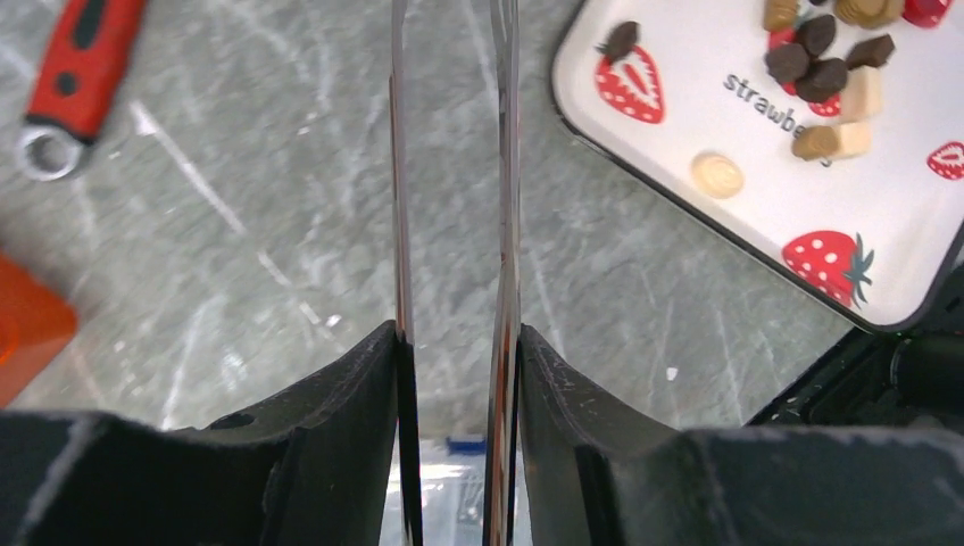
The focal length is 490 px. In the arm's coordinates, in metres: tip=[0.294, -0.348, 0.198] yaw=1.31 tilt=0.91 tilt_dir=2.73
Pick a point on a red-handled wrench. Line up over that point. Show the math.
Red-handled wrench: at (98, 25)
Going straight down, the gripper lands at: (419, 303)
Gap right in the picture: about -0.182 m
Gap up in the picture: about 0.156 m
Picture right, in the arm's axes = (cos(yaw), sin(yaw)) = (cos(1.31), sin(1.31)) = (0.258, 0.966)
Picture up, in the arm's axes = (-sin(yaw), cos(yaw)) = (-0.966, 0.258)
Move = gap right * picture right + gap up * picture up = -0.182 * (0.258, 0.966) + 0.156 * (-0.966, 0.258) = (-0.198, -0.136) m
Target = tip + move = (0.294, -0.348) + (-0.198, -0.136) = (0.096, -0.484) m
Length of the move = sqrt((-0.198)^2 + (-0.136)^2) = 0.240 m
Lined up before moving (within 0.02 m)? 0.240 >= 0.02, so no
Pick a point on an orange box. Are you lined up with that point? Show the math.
Orange box: at (38, 319)
Going straight down, the gripper lands at: (419, 303)
Gap right in the picture: about -0.207 m
Gap up in the picture: about -0.008 m
Picture right, in the arm's axes = (cos(yaw), sin(yaw)) = (cos(1.31), sin(1.31)) = (0.258, 0.966)
Picture up, in the arm's axes = (-sin(yaw), cos(yaw)) = (-0.966, 0.258)
Move = gap right * picture right + gap up * picture up = -0.207 * (0.258, 0.966) + (-0.008) * (-0.966, 0.258) = (-0.046, -0.202) m
Target = tip + move = (0.294, -0.348) + (-0.046, -0.202) = (0.248, -0.550) m
Length of the move = sqrt((-0.046)^2 + (-0.202)^2) = 0.207 m
Lined up (within 0.02 m)? 0.207 >= 0.02, so no
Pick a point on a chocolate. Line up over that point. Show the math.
Chocolate: at (872, 51)
Going straight down, the gripper lands at: (419, 303)
Gap right in the picture: about 0.319 m
Gap up in the picture: about 0.184 m
Picture right, in the arm's axes = (cos(yaw), sin(yaw)) = (cos(1.31), sin(1.31)) = (0.258, 0.966)
Picture up, in the arm's axes = (-sin(yaw), cos(yaw)) = (-0.966, 0.258)
Move = gap right * picture right + gap up * picture up = 0.319 * (0.258, 0.966) + 0.184 * (-0.966, 0.258) = (-0.095, 0.356) m
Target = tip + move = (0.294, -0.348) + (-0.095, 0.356) = (0.199, 0.008) m
Length of the move = sqrt((-0.095)^2 + 0.356^2) = 0.368 m
Lined up before moving (within 0.02 m)? 0.368 >= 0.02, so no
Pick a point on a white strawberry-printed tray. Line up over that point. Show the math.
White strawberry-printed tray: at (852, 222)
Going straight down, the gripper lands at: (419, 303)
Gap right in the picture: about 0.332 m
Gap up in the picture: about 0.064 m
Picture right, in the arm's axes = (cos(yaw), sin(yaw)) = (cos(1.31), sin(1.31)) = (0.258, 0.966)
Picture up, in the arm's axes = (-sin(yaw), cos(yaw)) = (-0.966, 0.258)
Move = gap right * picture right + gap up * picture up = 0.332 * (0.258, 0.966) + 0.064 * (-0.966, 0.258) = (0.024, 0.337) m
Target = tip + move = (0.294, -0.348) + (0.024, 0.337) = (0.318, -0.011) m
Length of the move = sqrt(0.024^2 + 0.337^2) = 0.338 m
Lined up before moving (within 0.02 m)? 0.338 >= 0.02, so no
